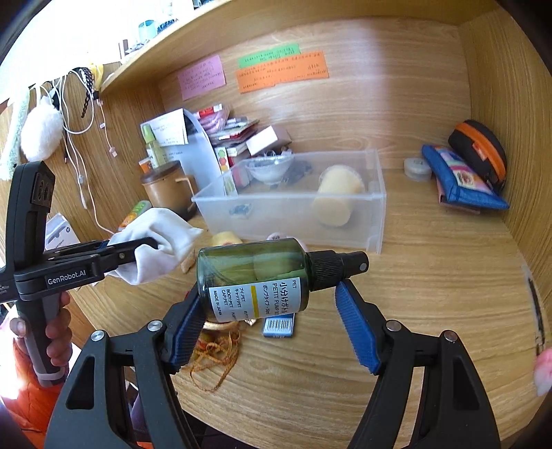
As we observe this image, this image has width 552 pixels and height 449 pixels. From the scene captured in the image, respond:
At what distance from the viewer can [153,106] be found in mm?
467

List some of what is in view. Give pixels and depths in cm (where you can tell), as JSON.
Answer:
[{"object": "orange-black case", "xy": [479, 152]}, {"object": "barcoded packet", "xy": [277, 326], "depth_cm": 17.8}, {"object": "blue pouch", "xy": [462, 179]}, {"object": "dark green spray bottle", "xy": [255, 279], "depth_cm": 9.3}]

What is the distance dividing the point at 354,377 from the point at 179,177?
396 millimetres

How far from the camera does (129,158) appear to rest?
43.4 centimetres

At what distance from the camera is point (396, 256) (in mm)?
219

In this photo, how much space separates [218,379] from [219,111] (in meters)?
0.47

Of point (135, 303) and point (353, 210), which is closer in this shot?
point (353, 210)

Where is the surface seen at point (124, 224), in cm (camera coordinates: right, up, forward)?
(-34.1, 1.2, 40.5)

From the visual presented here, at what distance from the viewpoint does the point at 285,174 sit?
392mm

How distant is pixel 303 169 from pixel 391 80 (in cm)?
27.2

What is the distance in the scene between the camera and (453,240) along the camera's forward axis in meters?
0.21

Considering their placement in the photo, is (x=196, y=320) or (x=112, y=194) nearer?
(x=196, y=320)

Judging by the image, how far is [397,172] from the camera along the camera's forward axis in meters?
0.39

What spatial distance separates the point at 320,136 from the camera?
43.2 cm

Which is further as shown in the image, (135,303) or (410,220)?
(410,220)

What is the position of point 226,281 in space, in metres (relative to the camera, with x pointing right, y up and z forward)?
(-0.021, -0.023, 0.092)

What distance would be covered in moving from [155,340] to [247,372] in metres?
0.12

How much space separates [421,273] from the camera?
18.9 cm
